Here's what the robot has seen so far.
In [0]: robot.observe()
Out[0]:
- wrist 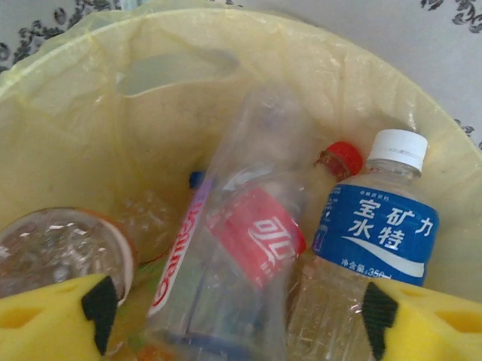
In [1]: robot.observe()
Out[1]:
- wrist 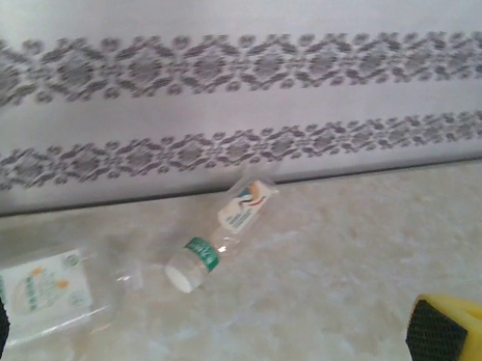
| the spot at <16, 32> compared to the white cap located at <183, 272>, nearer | the spot at <16, 32> |
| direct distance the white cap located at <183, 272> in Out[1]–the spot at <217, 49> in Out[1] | 22cm |
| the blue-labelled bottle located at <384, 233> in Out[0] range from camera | 16cm |
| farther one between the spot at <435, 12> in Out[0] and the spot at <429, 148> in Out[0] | the spot at <435, 12> in Out[0] |
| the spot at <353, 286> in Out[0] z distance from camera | 16cm |
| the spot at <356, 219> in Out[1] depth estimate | 57cm |
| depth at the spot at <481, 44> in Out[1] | 47cm |
